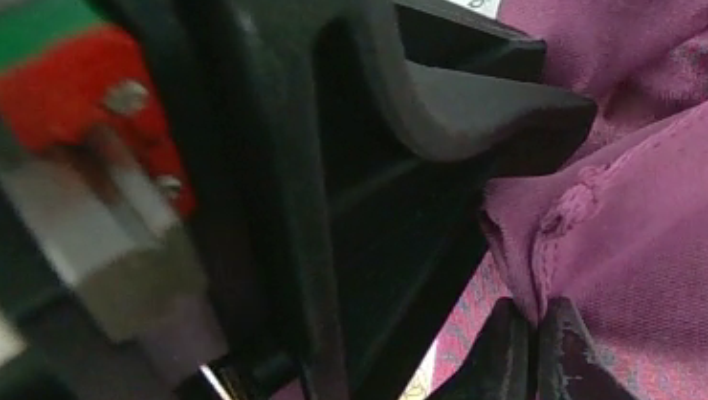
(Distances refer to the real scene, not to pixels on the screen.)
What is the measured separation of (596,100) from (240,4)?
11.7 cm

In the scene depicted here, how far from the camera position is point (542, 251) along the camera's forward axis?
0.121 meters

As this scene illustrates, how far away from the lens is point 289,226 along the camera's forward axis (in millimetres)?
75

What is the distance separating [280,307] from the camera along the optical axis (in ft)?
0.288

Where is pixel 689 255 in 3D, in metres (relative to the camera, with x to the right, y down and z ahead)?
(0.059, 0.010, 0.137)

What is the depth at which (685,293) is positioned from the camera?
0.139 metres

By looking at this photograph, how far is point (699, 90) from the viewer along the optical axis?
152 mm

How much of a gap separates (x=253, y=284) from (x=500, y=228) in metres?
0.053

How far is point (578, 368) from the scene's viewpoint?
10.3 centimetres

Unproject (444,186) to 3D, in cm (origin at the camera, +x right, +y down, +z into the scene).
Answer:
(1.4, -0.2, 12.3)

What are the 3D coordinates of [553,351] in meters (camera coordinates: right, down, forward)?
(0.027, 0.021, 0.111)

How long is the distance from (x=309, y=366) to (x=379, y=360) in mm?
38

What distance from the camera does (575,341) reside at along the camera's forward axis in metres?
0.114

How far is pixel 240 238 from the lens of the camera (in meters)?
0.081

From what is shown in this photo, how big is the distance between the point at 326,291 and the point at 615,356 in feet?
0.258

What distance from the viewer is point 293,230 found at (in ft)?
0.247
